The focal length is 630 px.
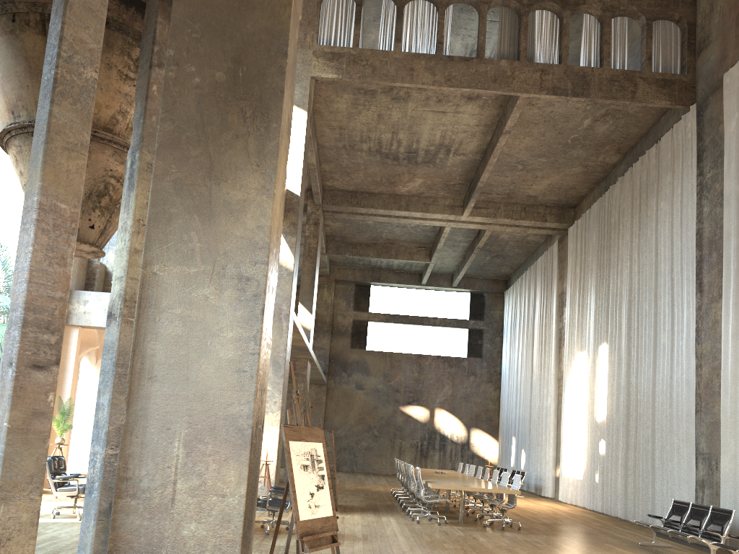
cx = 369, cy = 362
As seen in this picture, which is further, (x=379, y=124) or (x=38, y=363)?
(x=379, y=124)

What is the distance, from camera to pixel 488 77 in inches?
516

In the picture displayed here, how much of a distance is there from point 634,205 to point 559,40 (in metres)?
4.35

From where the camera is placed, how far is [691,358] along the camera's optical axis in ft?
40.2

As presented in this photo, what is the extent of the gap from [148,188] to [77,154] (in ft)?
6.01

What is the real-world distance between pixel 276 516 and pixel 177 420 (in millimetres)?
6329

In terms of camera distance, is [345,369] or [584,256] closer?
[584,256]

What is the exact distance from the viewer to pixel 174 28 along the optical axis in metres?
5.75

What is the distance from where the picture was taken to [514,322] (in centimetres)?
2674

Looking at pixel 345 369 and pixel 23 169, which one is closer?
pixel 23 169

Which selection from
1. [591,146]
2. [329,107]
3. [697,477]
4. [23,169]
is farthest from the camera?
[591,146]

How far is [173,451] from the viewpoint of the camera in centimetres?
529

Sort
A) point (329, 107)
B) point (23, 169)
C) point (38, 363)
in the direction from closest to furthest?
point (38, 363), point (23, 169), point (329, 107)

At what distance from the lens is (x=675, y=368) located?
12.8 m

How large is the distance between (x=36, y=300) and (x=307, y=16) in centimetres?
1088

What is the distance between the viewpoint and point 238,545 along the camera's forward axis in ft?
17.1

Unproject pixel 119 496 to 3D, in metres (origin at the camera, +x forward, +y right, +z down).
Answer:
(5.24, -2.07, 1.11)

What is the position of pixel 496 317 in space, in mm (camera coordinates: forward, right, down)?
(29632, 5951, -2102)

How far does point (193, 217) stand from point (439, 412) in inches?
954

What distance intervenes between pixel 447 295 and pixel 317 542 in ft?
177

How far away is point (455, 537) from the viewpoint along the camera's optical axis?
10260 mm

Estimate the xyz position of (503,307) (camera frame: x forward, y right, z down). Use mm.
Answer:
(29705, 6270, -2580)

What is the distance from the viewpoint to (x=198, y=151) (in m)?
5.62
